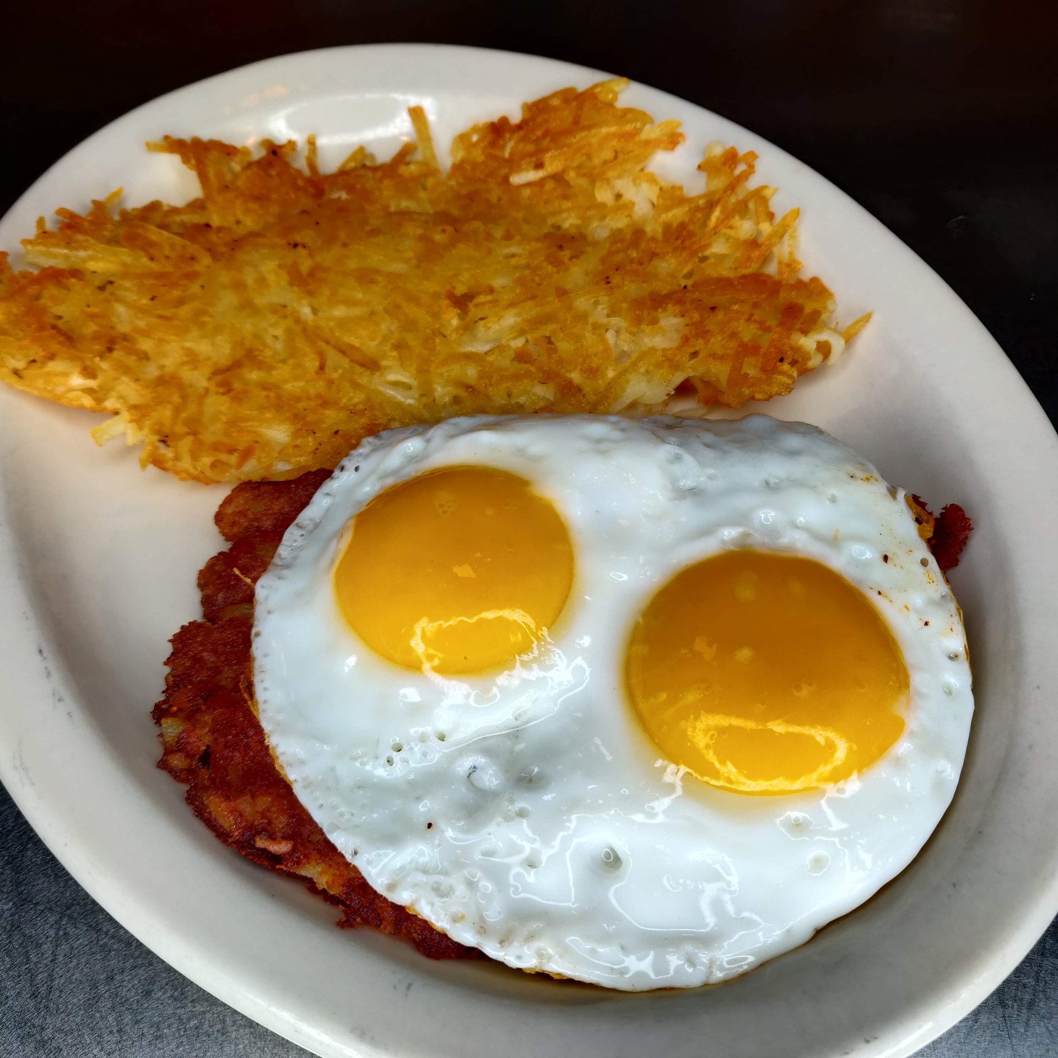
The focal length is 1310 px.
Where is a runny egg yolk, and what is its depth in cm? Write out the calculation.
Location: (767, 674)
Opposite edges: (632, 640), (905, 708)
Size in pixels = √((905 − 632)² + (708 − 640)²) = 281 px
Physical size ≈ 4.2 cm
Depth = focal length × physical size / size in pixels = 1310 × 4.2 / 281 = 19.6 cm
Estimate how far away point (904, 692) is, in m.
0.20
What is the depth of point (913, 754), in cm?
20.1
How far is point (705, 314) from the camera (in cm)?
25.7
